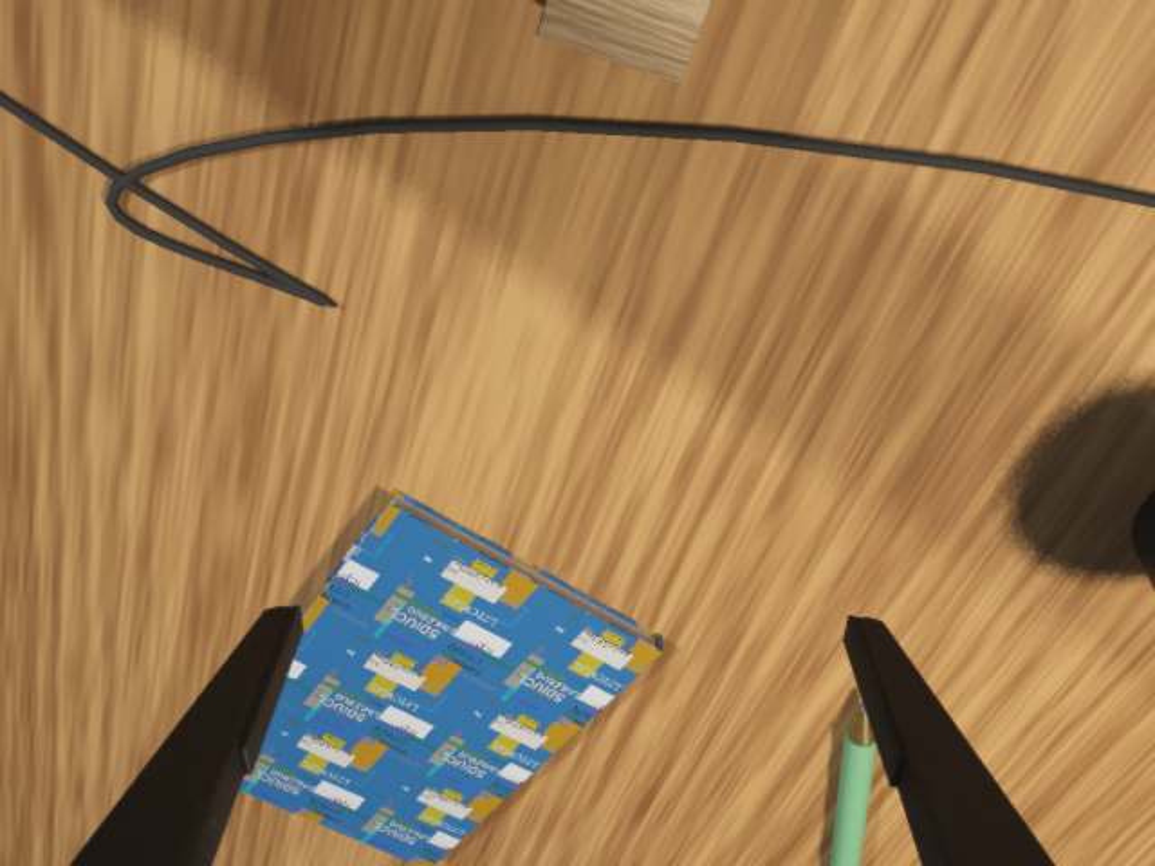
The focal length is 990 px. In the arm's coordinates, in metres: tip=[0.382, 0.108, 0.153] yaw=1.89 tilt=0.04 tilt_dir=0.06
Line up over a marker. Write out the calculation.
Marker: pixel (854, 791)
Going straight down, the gripper lands at: (589, 175)
Error right in the picture ≈ 0.131 m
Error up in the picture ≈ -0.286 m
Picture right, in the arm's axes = (cos(yaw), sin(yaw)) = (cos(1.89), sin(1.89)) = (-0.314, 0.949)
Picture up, in the arm's axes = (-sin(yaw), cos(yaw)) = (-0.949, -0.314)
Move = error right · picture right + error up · picture up = 0.131 · (-0.314, 0.949) + (-0.286) · (-0.949, -0.314) = (0.230, 0.214) m
Goal = tip + move = (0.382, 0.108) + (0.230, 0.214) = (0.612, 0.322) m
Distance to move = √(0.230² + 0.214²) = 0.314 m
Already lined up (within 0.02 m)? 0.314 ≥ 0.02, so no
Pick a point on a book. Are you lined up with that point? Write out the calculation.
Book: pixel (435, 684)
Going straight down, the gripper lands at: (589, 175)
Error right in the picture ≈ -0.062 m
Error up in the picture ≈ -0.226 m
Picture right, in the arm's axes = (cos(yaw), sin(yaw)) = (cos(1.89), sin(1.89)) = (-0.314, 0.949)
Picture up, in the arm's axes = (-sin(yaw), cos(yaw)) = (-0.949, -0.314)
Move = error right · picture right + error up · picture up = -0.062 · (-0.314, 0.949) + (-0.226) · (-0.949, -0.314) = (0.234, 0.012) m
Goal = tip + move = (0.382, 0.108) + (0.234, 0.012) = (0.616, 0.120) m
Distance to move = √(0.234² + 0.012²) = 0.234 m
Lined up (within 0.02 m)? 0.234 ≥ 0.02, so no
